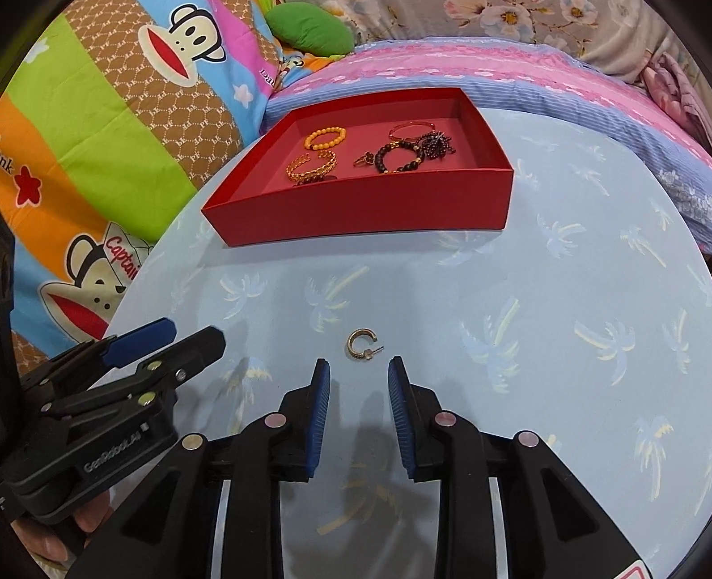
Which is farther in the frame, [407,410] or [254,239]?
[254,239]

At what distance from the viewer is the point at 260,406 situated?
0.148 metres

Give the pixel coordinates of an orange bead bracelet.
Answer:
(325,138)

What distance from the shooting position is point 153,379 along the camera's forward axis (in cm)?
8.7

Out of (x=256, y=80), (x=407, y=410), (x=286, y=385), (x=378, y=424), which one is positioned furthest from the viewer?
(x=256, y=80)

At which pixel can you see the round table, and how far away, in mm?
(558, 276), 147 mm

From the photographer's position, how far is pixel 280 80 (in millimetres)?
524

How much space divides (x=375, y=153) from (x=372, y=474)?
29.8 centimetres

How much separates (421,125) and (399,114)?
0.038m

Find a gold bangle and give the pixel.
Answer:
(311, 165)

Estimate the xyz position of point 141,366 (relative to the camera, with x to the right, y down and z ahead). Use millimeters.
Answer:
(-94, 33, 91)

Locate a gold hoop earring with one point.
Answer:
(362, 346)

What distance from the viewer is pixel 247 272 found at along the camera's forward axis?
0.713ft

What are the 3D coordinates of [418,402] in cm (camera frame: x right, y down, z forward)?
(2.1, 3.8, 8.6)

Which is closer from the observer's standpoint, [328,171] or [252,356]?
[252,356]

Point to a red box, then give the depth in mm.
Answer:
(357, 214), 191 mm

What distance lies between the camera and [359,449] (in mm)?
122

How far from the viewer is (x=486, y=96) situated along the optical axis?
0.338 meters

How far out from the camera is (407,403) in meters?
0.085

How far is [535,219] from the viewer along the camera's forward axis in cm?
17.9

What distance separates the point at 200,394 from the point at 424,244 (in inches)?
7.44

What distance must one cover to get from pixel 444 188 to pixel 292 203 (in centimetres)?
10.5
